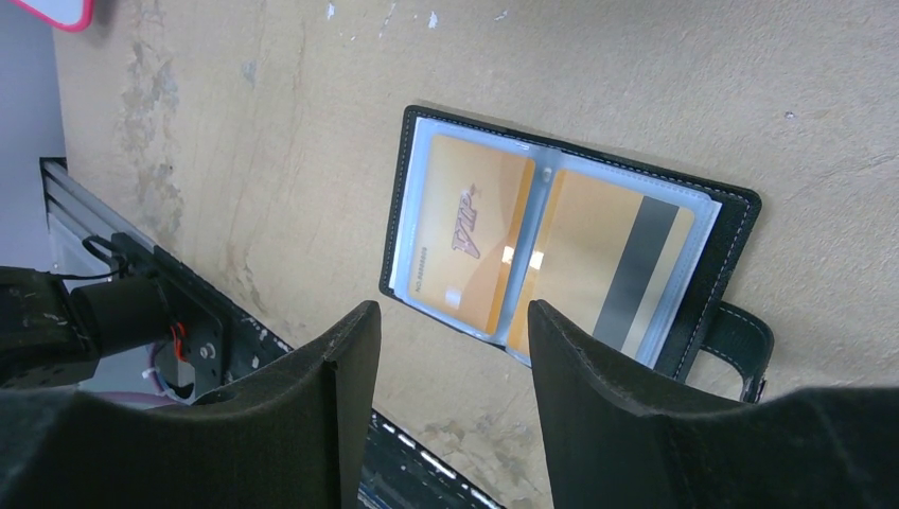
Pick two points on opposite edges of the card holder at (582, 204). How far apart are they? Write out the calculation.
Real size ~ 15.5 cm
Edges: (391, 212), (720, 298)
Apparent size = sqrt((720 - 391)**2 + (298 - 212)**2) = 340 px
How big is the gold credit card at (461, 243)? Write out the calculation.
Real size ~ 8.5 cm
Edges: (445, 313), (485, 146)
Apparent size = sqrt((485 - 445)**2 + (313 - 146)**2) = 172 px
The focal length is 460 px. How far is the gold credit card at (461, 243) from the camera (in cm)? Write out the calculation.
Distance = focal length * real size / apparent size = 460 * 8.5 / 172 = 22.7 cm
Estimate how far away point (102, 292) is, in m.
0.368
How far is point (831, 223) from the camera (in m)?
0.149
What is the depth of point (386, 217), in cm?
25.9
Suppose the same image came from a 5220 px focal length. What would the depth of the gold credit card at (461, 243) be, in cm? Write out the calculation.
Distance = focal length * real size / apparent size = 5220 * 8.5 / 172 = 258.0 cm
